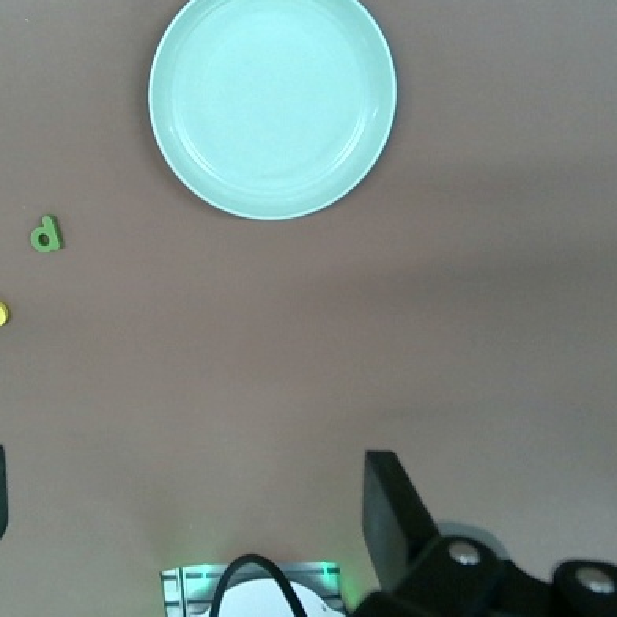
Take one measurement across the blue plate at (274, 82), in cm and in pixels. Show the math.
True span ~ 19.7 cm
Opposite edges: (150, 94), (395, 94)
Span in the image = 395 - 150 = 245 px
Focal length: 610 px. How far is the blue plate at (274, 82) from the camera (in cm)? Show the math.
Distance = focal length * true span / span in the image = 610 * 19.7 / 245 = 49.0 cm
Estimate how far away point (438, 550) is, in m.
0.106
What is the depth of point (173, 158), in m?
0.506
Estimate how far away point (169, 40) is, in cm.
48.0
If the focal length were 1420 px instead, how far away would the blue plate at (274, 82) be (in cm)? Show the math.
Distance = focal length * true span / span in the image = 1420 * 19.7 / 245 = 114.2 cm
